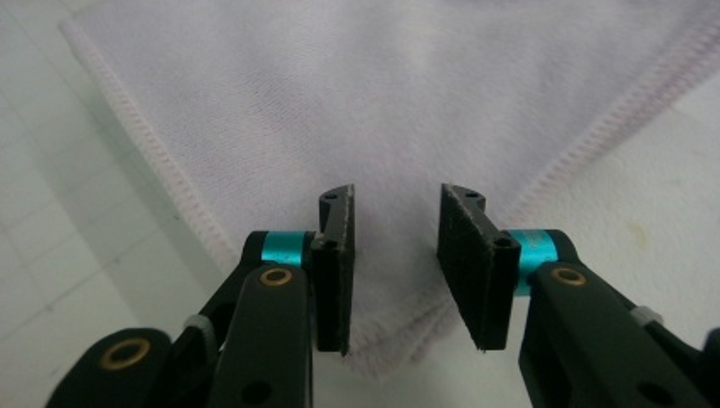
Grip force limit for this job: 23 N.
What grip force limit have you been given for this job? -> 23 N
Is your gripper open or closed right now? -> My gripper is open, with a gap between its two jaws.
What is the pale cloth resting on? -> The cloth is lying on a whitish flat surface.
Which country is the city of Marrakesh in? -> Morocco
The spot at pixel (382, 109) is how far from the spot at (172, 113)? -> 0.093 metres
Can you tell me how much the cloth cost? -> No, I can't tell its price from a photo.
